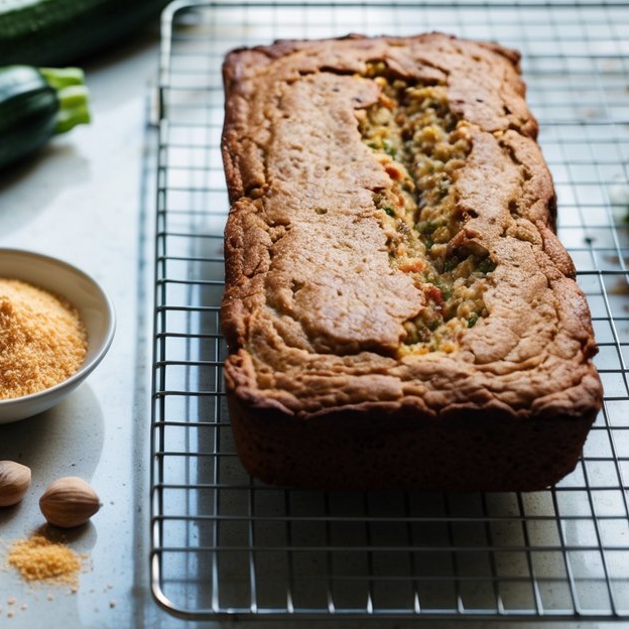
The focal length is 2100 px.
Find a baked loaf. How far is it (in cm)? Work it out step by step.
Pixel: (397, 272)
Opposite edges: (339, 40), (453, 489)
Apparent span = sqrt((453 - 339)**2 + (489 - 40)**2) = 463 px
Actual span ~ 15.8 cm
Depth = focal length * actual span / apparent span = 2100 * 15.8 / 463 = 71.7 cm
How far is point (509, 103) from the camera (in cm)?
79.0
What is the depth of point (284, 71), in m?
0.803
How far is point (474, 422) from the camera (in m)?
0.675
